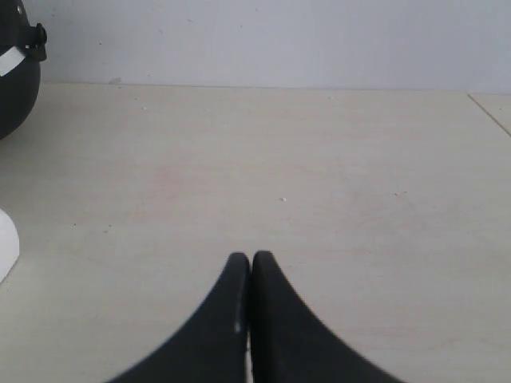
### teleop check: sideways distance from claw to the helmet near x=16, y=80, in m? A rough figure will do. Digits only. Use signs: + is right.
-0.24

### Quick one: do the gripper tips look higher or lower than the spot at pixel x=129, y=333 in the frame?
higher

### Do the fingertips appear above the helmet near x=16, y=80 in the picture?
no

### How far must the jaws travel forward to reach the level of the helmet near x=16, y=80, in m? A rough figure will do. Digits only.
0.32

